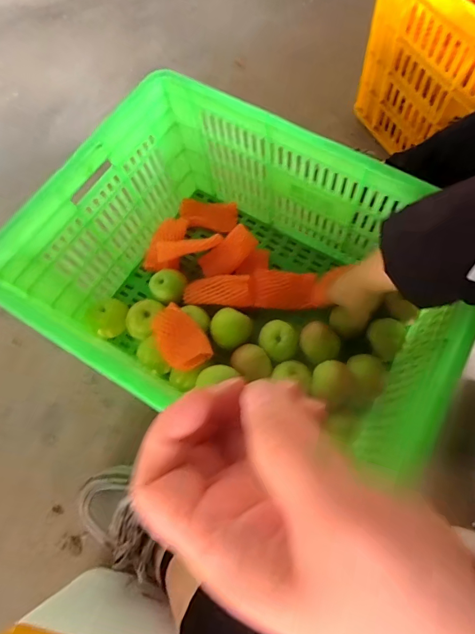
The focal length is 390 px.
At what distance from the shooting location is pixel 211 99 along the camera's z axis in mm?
517

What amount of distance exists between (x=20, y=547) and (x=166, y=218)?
0.565 m

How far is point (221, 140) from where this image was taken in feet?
1.936

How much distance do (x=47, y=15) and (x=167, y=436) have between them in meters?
1.267

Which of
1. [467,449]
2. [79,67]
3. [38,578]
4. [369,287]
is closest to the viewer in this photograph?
[369,287]

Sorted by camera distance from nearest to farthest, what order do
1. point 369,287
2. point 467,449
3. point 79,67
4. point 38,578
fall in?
point 369,287, point 467,449, point 38,578, point 79,67

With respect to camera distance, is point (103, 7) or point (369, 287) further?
point (103, 7)

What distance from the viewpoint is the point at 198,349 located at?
23.90 inches

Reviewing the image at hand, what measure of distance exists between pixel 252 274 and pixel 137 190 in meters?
0.231

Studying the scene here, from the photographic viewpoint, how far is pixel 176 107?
1.883 feet

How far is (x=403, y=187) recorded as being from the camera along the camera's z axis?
17.94 inches

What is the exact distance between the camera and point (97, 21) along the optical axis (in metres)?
0.981

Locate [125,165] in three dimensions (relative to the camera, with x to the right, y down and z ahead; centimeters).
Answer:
(-16.6, -22.8, 57.8)

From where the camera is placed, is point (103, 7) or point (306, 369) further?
point (103, 7)

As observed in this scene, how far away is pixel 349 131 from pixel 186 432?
0.826 meters

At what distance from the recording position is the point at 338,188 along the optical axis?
1.769 ft

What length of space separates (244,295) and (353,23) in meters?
0.794

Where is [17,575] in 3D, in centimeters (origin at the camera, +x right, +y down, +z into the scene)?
(-31.0, 36.4, 63.0)

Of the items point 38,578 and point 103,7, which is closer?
point 38,578

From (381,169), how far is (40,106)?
2.836ft

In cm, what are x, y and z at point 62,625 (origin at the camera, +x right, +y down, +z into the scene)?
(-17.6, 31.3, 45.4)

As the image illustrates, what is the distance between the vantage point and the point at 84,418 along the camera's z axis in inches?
26.94

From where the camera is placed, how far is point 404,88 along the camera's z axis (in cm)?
62.7
